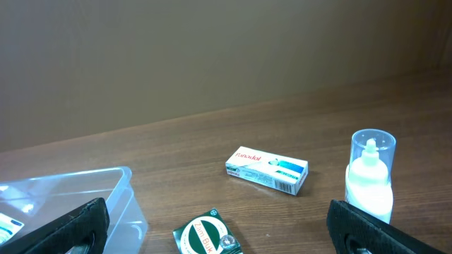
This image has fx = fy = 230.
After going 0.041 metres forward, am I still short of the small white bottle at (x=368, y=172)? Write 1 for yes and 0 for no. 1
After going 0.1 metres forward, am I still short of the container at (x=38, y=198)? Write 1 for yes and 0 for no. 1
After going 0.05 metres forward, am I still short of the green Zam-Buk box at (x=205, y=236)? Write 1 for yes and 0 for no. 1
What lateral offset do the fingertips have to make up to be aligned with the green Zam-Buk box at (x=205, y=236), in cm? left: 2.2
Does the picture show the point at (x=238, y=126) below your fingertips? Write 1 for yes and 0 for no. 0
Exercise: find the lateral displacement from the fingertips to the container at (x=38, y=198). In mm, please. left: 288
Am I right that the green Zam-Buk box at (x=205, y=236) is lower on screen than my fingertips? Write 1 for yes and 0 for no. 1
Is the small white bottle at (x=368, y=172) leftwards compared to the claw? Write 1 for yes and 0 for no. 0
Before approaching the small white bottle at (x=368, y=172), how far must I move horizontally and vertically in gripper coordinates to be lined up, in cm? right: 11.3, down: 3.7
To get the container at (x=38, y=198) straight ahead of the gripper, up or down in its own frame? down
